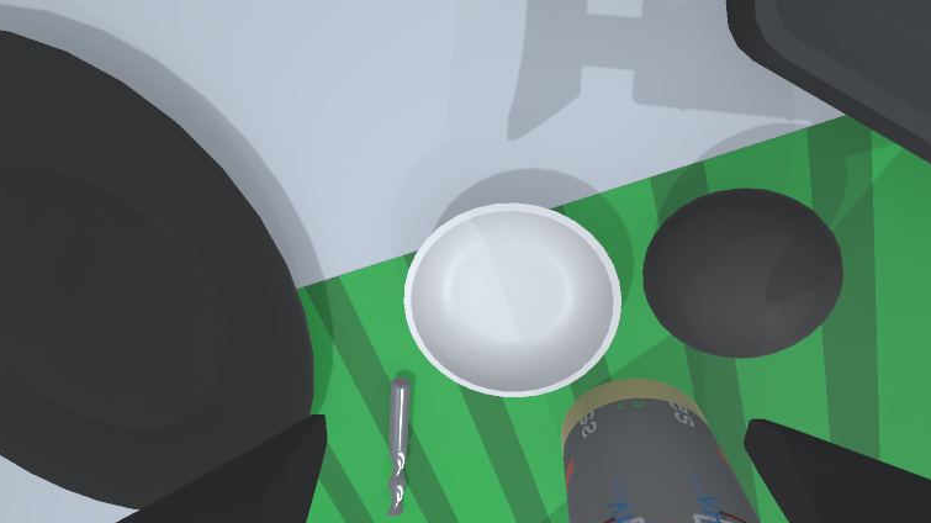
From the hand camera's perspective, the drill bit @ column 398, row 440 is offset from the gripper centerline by 89 millimetres down.
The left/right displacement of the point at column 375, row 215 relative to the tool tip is 53 millimetres left.
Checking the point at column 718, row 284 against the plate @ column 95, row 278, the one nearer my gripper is the point at column 718, row 284.
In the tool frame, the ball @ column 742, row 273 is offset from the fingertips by 64 millimetres right, 25 millimetres up and 38 millimetres forward.
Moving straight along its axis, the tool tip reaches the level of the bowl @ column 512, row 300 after 100 millimetres.
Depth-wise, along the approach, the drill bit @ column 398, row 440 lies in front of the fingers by 109 millimetres.
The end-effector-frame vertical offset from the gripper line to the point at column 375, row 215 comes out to 29 millimetres up.
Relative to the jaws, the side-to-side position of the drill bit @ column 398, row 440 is 47 millimetres left.
